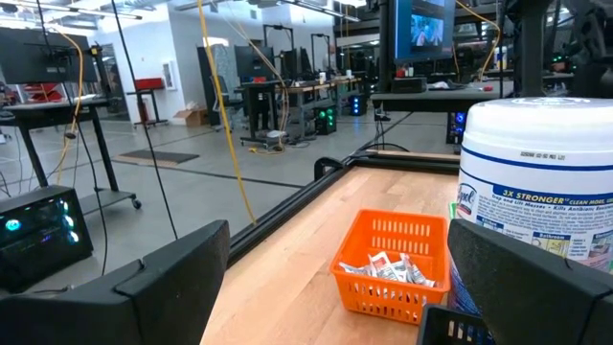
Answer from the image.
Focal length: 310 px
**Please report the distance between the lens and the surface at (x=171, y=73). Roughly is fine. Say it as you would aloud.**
four hundred ninety centimetres

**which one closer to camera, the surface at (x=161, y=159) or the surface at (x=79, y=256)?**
the surface at (x=79, y=256)

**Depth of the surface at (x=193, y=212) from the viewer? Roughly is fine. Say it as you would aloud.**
two hundred fourteen centimetres

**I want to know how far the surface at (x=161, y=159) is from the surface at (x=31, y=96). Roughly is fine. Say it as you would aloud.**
one hundred twenty-six centimetres

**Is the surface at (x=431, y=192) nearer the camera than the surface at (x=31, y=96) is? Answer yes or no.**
yes

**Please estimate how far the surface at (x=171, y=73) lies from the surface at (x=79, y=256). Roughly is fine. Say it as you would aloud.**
three hundred ninety centimetres

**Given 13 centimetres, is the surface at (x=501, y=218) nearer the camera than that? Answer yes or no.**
no

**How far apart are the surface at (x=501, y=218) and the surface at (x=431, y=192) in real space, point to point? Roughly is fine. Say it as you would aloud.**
forty-three centimetres

